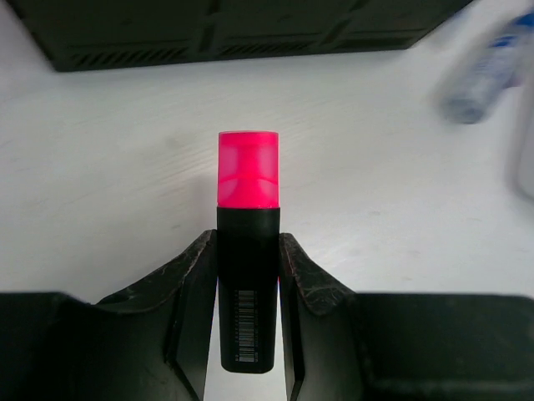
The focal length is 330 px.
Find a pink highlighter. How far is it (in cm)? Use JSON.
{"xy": [247, 180], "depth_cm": 13.3}
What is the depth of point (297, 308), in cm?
7.7
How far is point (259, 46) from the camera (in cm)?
20.0
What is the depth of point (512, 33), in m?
0.260
